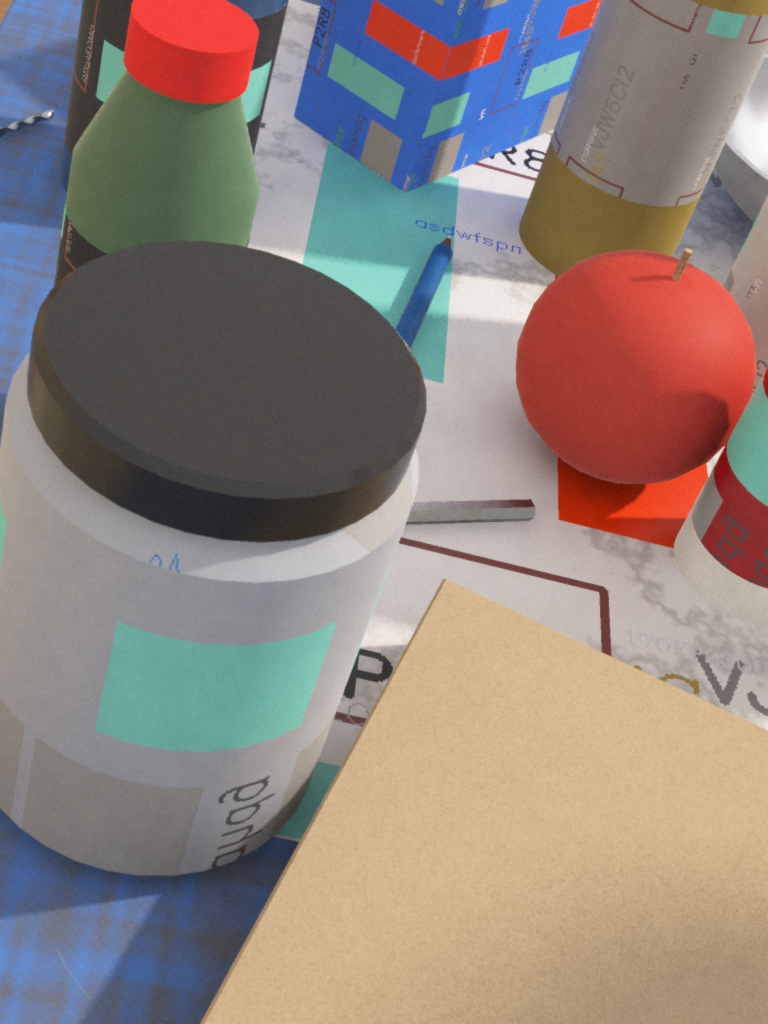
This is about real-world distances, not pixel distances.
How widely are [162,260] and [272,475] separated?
0.209 feet

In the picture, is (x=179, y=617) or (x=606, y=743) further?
(x=606, y=743)

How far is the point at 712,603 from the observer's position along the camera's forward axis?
465mm

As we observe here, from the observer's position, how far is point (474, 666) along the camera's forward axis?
38.4 cm

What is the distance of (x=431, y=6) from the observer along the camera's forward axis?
1.809 feet

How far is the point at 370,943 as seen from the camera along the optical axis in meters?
0.319

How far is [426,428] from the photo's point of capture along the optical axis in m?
0.493

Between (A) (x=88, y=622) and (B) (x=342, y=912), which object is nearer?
(A) (x=88, y=622)

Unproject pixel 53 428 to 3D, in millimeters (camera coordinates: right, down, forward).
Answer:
(-60, -15, 278)

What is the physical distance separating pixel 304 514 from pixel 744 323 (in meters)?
0.237

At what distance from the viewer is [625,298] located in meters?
0.455

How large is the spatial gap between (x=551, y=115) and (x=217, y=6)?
312 mm

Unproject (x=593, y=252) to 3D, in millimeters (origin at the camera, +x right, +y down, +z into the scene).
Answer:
(78, -96, 568)

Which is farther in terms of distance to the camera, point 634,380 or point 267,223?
point 267,223

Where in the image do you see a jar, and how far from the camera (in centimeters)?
(191, 546), 27.7 centimeters

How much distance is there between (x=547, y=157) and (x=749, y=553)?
196 mm

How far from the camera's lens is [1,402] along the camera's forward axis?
1.482 feet

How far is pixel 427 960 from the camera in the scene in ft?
1.048
